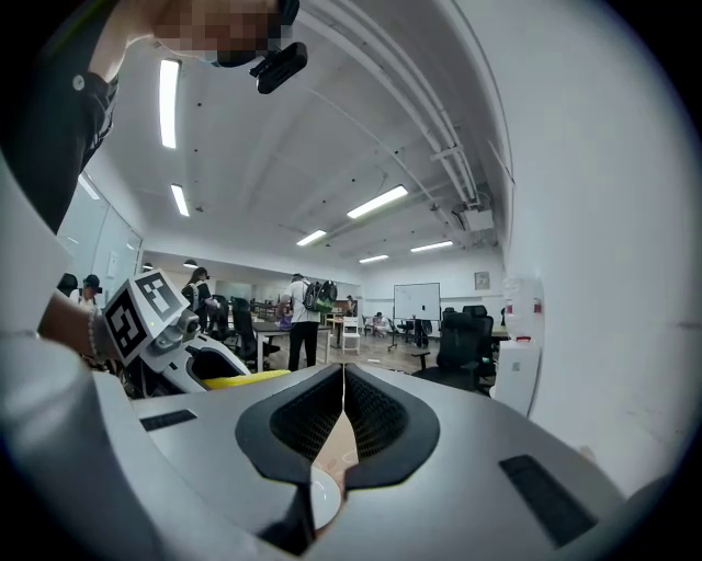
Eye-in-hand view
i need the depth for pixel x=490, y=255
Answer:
Around 2882mm.
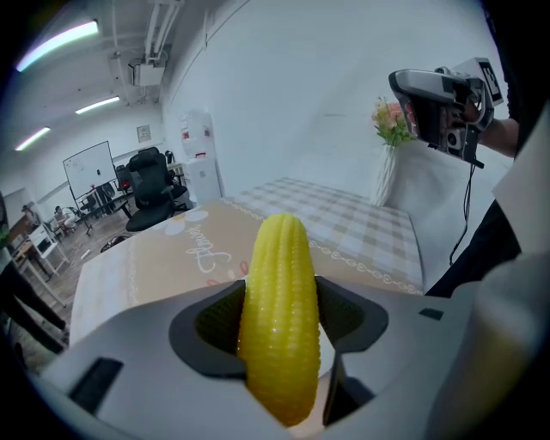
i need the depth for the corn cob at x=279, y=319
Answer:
Around 63mm.
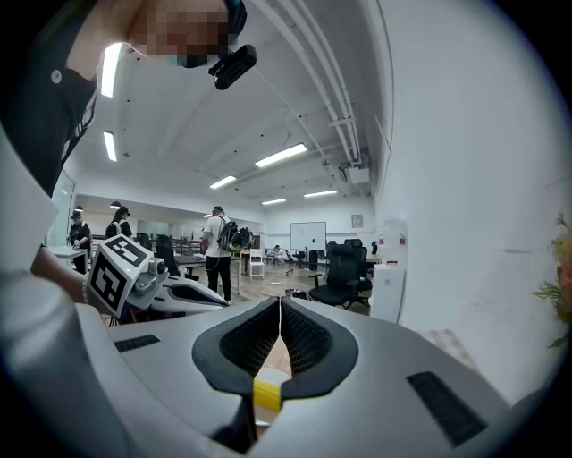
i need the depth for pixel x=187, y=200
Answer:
Around 3215mm.
